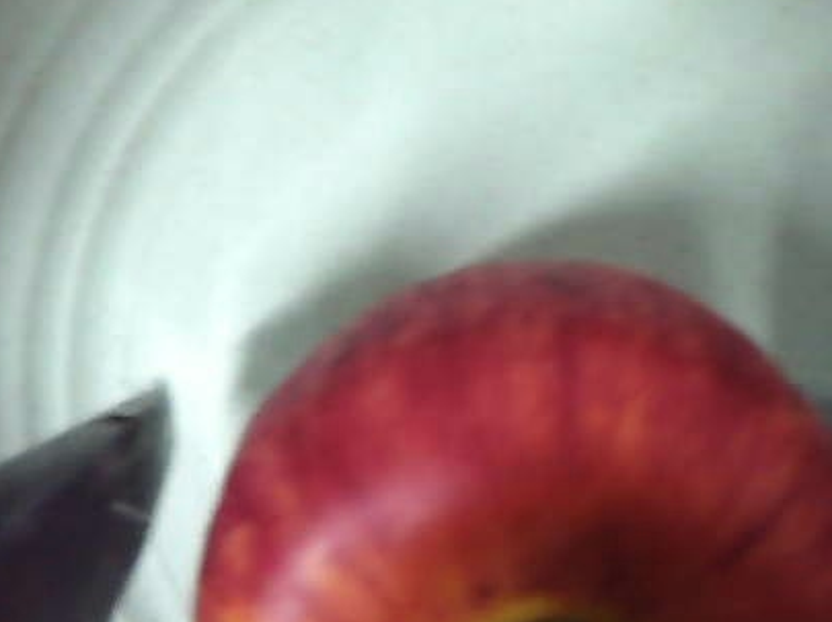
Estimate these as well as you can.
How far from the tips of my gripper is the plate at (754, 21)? approx 0.07 m
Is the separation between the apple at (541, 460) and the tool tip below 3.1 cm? no
